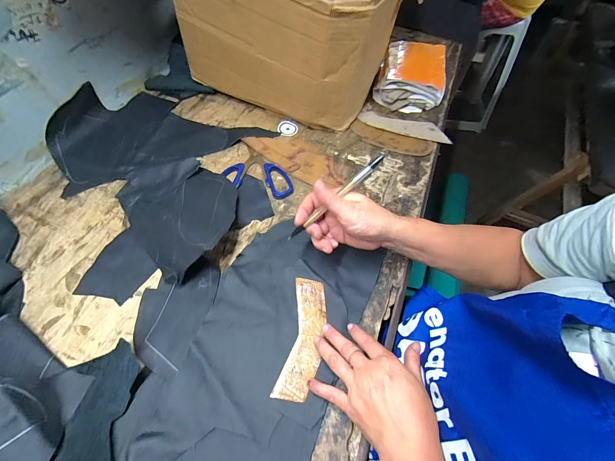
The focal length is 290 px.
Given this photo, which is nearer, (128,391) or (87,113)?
(128,391)

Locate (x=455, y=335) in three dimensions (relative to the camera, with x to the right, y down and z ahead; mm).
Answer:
(150, 106, 289)

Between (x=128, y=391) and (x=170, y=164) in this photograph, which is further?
(x=170, y=164)

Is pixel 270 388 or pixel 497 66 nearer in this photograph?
pixel 270 388

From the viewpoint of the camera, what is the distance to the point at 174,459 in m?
0.28

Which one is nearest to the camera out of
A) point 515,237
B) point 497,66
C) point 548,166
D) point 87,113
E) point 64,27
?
point 515,237

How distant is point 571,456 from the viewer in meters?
0.17

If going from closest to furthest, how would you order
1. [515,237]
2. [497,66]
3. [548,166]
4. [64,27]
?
1. [515,237]
2. [64,27]
3. [548,166]
4. [497,66]

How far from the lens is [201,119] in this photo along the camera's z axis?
22.77 inches

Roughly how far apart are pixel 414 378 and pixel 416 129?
475mm

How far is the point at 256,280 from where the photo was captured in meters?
0.39

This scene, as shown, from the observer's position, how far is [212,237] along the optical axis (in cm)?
35.2

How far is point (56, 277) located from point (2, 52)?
1.083 feet

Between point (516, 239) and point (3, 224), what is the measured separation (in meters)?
0.70

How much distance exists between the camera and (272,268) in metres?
0.39

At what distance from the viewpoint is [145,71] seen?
1.975 feet

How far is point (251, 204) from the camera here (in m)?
0.46

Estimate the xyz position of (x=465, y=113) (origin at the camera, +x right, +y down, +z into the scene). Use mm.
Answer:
(985, -730, 1782)

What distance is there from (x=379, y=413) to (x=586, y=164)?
3.788ft

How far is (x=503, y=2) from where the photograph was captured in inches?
47.91

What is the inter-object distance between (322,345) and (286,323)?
5.6 cm

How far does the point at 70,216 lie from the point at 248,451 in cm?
41.8

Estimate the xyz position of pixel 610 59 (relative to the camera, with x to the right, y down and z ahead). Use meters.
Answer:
(1.239, -0.698, 1.166)
